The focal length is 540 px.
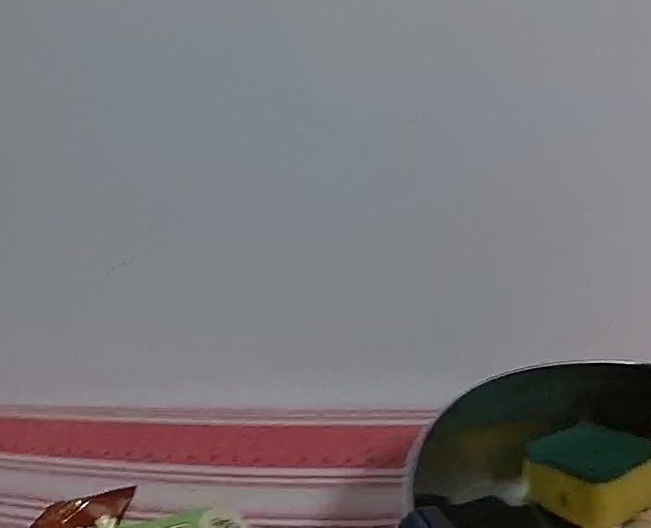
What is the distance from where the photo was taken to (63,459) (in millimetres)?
308

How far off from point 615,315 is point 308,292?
9.95 inches

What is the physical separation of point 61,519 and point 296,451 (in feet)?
0.521

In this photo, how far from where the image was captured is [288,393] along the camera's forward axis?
38.9 cm

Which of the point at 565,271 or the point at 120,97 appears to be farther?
the point at 565,271

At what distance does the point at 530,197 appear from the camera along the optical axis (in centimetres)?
36.8

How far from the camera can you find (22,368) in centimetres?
36.8

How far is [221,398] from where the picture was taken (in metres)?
0.386

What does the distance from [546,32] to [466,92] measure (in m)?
0.084

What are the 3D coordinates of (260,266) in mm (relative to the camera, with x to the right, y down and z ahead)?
(-44, 2, 366)

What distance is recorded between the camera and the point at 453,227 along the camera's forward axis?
1.212 ft

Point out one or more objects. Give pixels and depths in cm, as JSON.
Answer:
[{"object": "metal tin", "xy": [449, 456], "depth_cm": 25.9}]

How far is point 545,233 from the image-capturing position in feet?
1.231

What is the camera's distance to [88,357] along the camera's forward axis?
0.370m

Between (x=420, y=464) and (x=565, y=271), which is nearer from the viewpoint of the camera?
(x=420, y=464)

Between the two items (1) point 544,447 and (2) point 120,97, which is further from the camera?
(2) point 120,97

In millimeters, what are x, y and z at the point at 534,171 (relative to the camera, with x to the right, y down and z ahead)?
(151, -69, 364)

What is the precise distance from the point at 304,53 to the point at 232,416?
0.258 m
